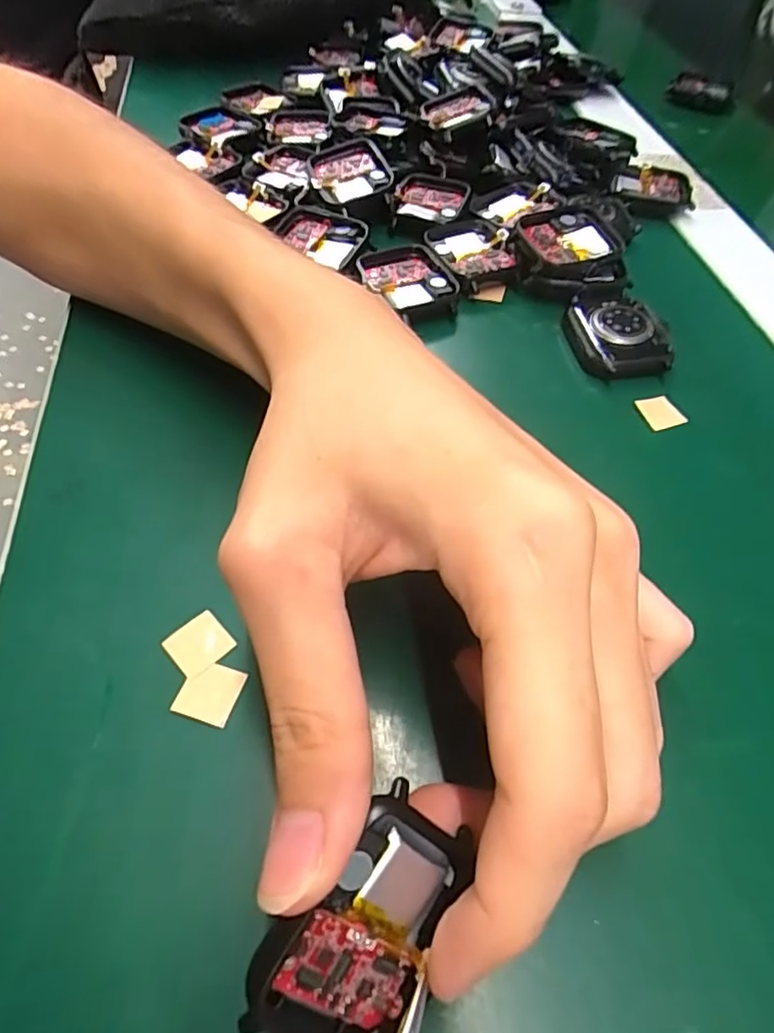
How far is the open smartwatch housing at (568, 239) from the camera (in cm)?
26.3
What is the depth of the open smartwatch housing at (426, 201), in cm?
29.5
